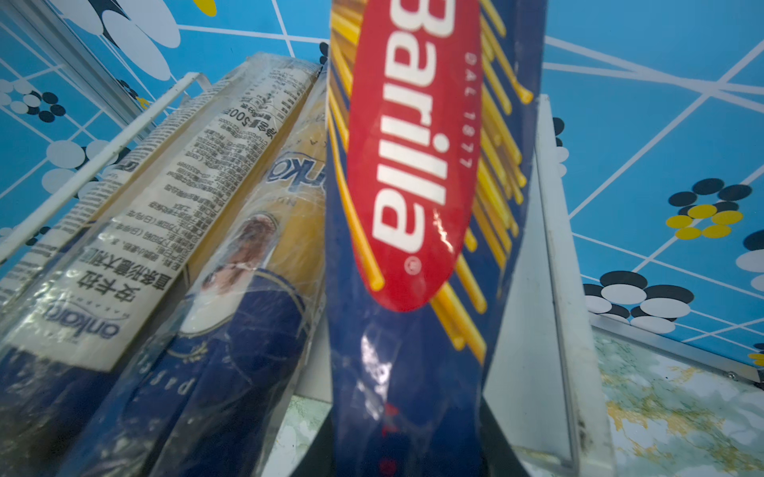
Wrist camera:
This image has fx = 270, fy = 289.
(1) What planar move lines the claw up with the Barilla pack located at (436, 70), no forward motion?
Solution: Just 0.9 centimetres to the right and 9.1 centimetres up.
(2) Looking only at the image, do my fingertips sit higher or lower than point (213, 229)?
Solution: The fingertips are lower in the image.
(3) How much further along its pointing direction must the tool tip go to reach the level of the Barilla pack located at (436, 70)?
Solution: The Barilla pack located at (436, 70): 0.9 centimetres.
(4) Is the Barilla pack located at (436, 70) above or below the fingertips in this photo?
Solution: In the photo, the Barilla pack located at (436, 70) is above the fingertips.
